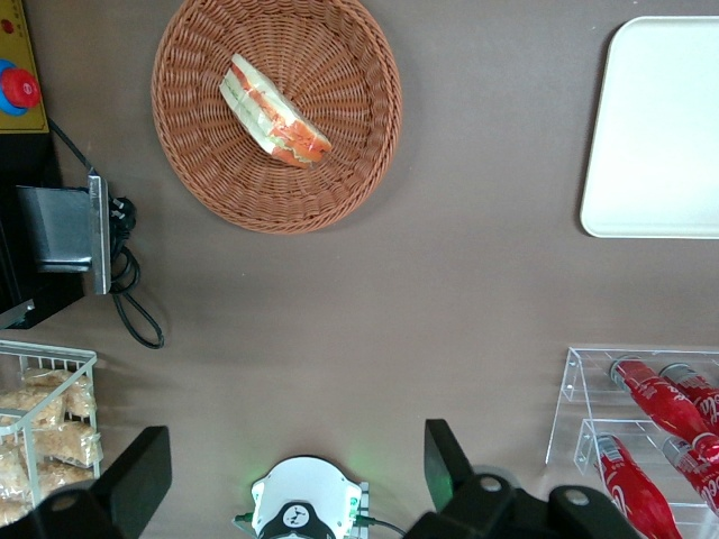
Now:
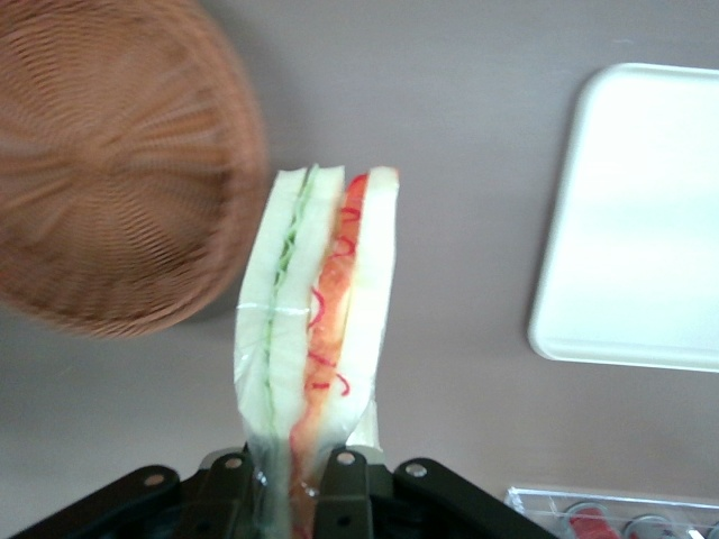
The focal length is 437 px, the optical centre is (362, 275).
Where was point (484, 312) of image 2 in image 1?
[546, 207]
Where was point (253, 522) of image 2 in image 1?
on the gripper
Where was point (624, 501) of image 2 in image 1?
[657, 353]
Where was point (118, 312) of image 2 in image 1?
[296, 217]
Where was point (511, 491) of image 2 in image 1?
[571, 349]
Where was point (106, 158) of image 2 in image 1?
hidden
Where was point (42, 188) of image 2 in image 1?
[241, 135]
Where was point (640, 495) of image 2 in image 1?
[670, 347]
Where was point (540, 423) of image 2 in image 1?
[591, 293]
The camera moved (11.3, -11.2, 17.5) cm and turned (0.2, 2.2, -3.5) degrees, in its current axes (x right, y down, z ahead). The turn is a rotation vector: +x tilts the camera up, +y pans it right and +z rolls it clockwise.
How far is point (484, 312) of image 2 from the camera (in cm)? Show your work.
Same point in image 1: (546, 207)
Lens distortion: small
Corrected for the turn = (546, 207) rotated by (-0.2, -2.2, 3.5) degrees = (530, 220)
Disparity in y = 220 - 312 = -92 px
Pixels from centre = 220 - 275 = -55 px
Depth = (focal length × move down - pixels from centre × move ahead) / disparity = (437 × (-11.2) - (-55) × 17.5) / (-92) = (-4894.4 - (-962.5)) / (-92) = -3931.9 / (-92) = 42.7 cm
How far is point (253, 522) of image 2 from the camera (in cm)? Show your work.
Same point in image 1: it moves with the camera, so can't triangulate
Depth ≈ 11.7 cm
